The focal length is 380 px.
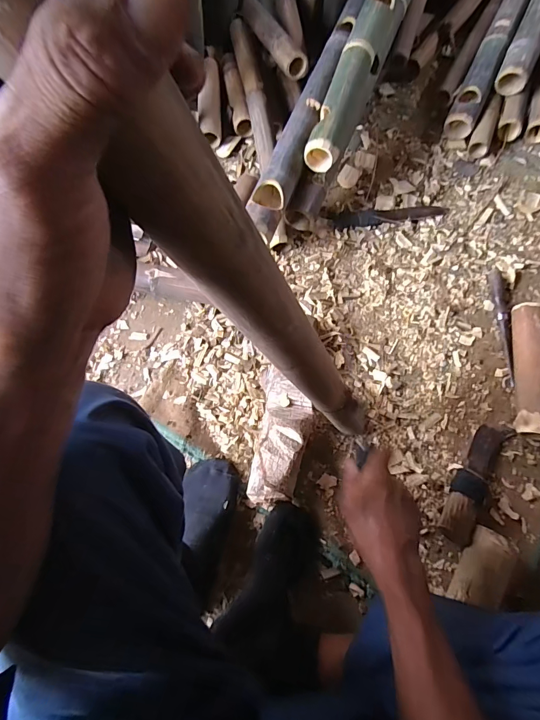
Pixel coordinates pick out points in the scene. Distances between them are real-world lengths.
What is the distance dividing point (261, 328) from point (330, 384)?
189 mm

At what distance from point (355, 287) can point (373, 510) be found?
0.484 meters

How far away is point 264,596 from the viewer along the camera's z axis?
20.14 inches

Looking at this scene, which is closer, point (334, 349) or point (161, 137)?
point (161, 137)

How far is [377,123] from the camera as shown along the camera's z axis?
3.030 ft

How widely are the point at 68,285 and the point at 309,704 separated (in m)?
0.493

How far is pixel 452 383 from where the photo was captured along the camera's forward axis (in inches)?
28.03

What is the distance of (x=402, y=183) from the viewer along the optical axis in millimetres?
864

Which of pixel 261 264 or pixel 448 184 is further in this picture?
pixel 448 184

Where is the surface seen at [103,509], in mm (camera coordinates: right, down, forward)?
(-120, 107, 275)

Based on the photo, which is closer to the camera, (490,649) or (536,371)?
(490,649)

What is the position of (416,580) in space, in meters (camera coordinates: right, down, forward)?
(0.149, 0.223, 0.385)

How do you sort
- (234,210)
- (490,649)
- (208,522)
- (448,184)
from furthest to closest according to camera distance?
(448,184) → (208,522) → (490,649) → (234,210)

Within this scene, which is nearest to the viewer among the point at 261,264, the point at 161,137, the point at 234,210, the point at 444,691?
the point at 161,137

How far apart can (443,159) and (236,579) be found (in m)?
0.980

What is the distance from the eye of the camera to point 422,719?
319 millimetres

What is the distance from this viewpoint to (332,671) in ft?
1.448

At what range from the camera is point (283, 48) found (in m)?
0.818

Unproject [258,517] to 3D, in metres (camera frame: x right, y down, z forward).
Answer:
(-0.018, 0.264, 0.637)

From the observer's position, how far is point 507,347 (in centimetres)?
72.5

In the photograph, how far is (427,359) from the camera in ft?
2.391

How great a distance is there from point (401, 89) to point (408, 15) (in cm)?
14.9

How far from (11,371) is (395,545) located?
0.392 m
